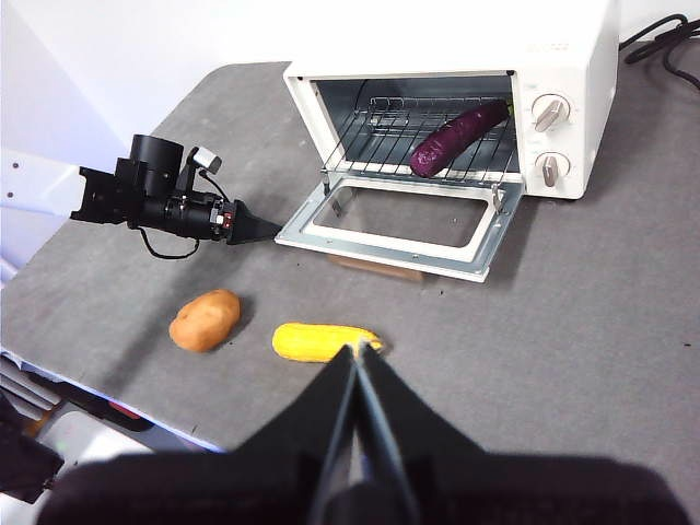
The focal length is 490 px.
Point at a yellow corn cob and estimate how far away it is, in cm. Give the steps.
Pixel: (323, 341)
Edge pixels: (271, 342), (383, 342)
Size in the image = 383 - 271 = 112 px
Physical size ≈ 13.1 cm
Depth = focal length * physical size / size in the image = 490 * 13.1 / 112 = 57.3 cm
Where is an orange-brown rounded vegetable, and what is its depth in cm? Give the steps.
Pixel: (206, 318)
Edge pixels: (180, 347), (234, 293)
Size in the image = sqrt((234 - 180)^2 + (347 - 293)^2) = 76 px
Physical size ≈ 9.3 cm
Depth = focal length * physical size / size in the image = 490 * 9.3 / 76 = 60.0 cm
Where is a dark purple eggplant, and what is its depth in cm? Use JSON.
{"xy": [456, 137], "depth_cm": 57.5}
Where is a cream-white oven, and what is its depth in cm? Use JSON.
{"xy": [570, 54], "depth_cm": 46.4}
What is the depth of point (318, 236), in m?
0.65
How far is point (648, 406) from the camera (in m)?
0.44
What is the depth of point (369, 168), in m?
0.71
